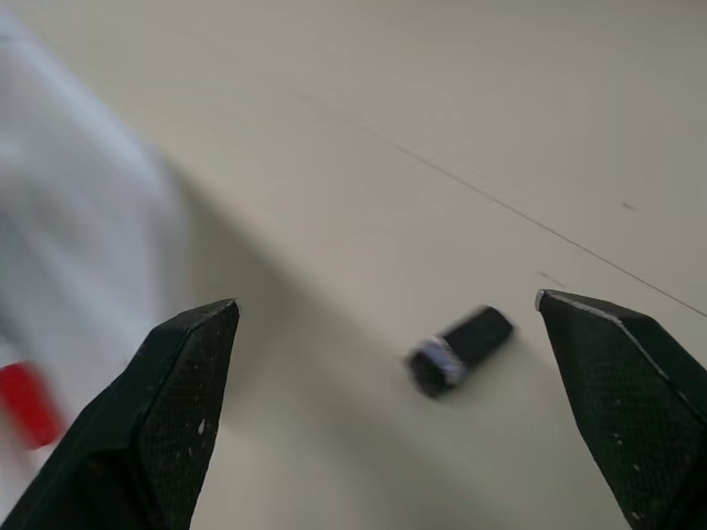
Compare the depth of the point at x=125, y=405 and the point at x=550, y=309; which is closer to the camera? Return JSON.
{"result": "point at x=125, y=405"}
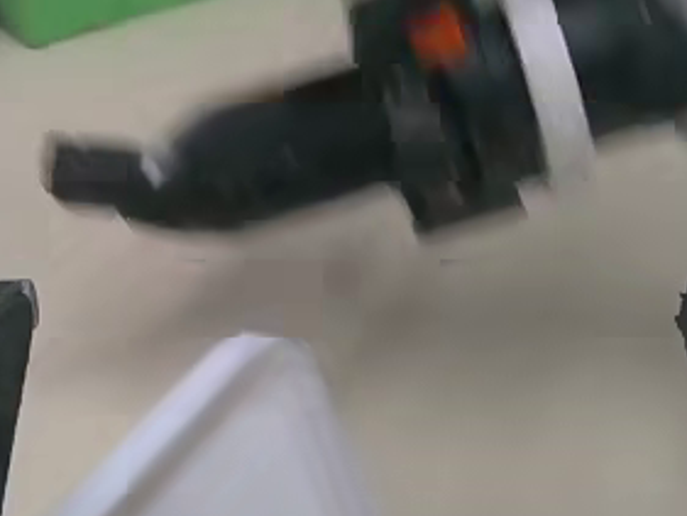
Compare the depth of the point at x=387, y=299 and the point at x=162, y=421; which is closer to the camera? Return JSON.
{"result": "point at x=162, y=421"}
